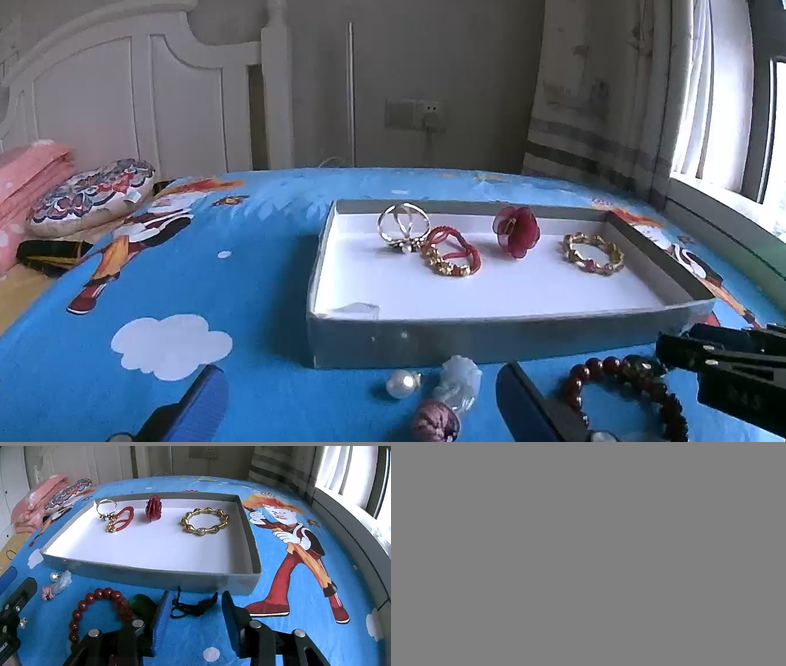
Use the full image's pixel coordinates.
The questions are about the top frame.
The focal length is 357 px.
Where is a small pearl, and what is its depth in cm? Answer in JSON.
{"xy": [400, 384], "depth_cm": 15.9}
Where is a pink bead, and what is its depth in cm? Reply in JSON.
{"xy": [437, 425], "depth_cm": 13.3}
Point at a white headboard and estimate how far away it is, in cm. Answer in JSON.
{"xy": [132, 84], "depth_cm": 82.3}
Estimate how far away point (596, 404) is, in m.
0.148
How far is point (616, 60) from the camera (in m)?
0.514
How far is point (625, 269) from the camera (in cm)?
26.3
